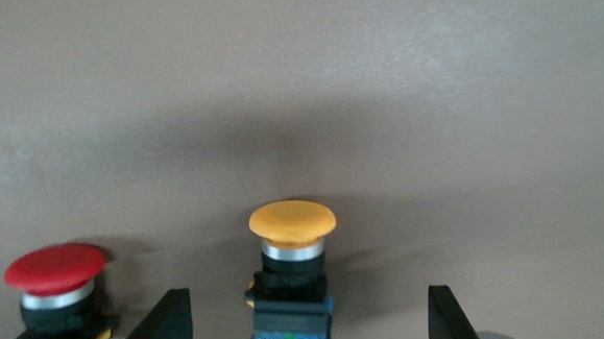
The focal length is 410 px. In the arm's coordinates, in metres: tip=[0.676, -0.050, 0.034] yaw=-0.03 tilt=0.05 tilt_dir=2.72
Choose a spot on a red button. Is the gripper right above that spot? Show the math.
Red button: pixel (54, 297)
Spot straight below the gripper: (314, 272)
Error right in the image ≈ -0.122 m
Error up in the image ≈ -0.012 m
Image right, in the arm's axes = (cos(yaw), sin(yaw)) = (cos(-0.03), sin(-0.03)) = (1.000, -0.030)
Image up, in the arm's axes = (-sin(yaw), cos(yaw)) = (0.030, 1.000)
Move = error right × image right + error up × image up = -0.122 × (1.000, -0.030) + (-0.012) × (0.030, 1.000) = (-0.122, -0.008) m
Goal = tip + move = (0.676, -0.050) + (-0.122, -0.008) = (0.554, -0.058) m
Length of the move = √((-0.122)² + (-0.008)²) = 0.122 m
Lined up (within 0.02 m)? 0.122 ≥ 0.02, so no
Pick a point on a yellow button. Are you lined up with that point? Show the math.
Yellow button: pixel (291, 288)
Spot straight below the gripper: (314, 272)
Error right in the image ≈ -0.011 m
Error up in the image ≈ -0.007 m
Image right, in the arm's axes = (cos(yaw), sin(yaw)) = (cos(-0.03), sin(-0.03)) = (1.000, -0.030)
Image up, in the arm's axes = (-sin(yaw), cos(yaw)) = (0.030, 1.000)
Move = error right × image right + error up × image up = -0.011 × (1.000, -0.030) + (-0.007) × (0.030, 1.000) = (-0.011, -0.007) m
Goal = tip + move = (0.676, -0.050) + (-0.011, -0.007) = (0.665, -0.057) m
Length of the move = √((-0.011)² + (-0.007)²) = 0.013 m
Lined up (within 0.02 m)? 0.013 < 0.02, so yes
